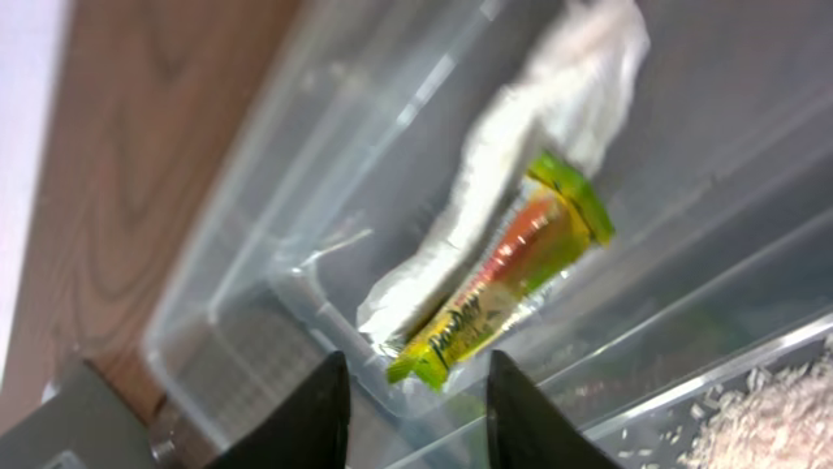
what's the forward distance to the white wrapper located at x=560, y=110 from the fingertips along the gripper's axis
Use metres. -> Around 0.099 m to go.
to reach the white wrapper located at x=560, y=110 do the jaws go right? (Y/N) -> Y
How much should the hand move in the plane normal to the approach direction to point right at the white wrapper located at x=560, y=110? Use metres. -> Move 0.057 m right and 0.046 m up.
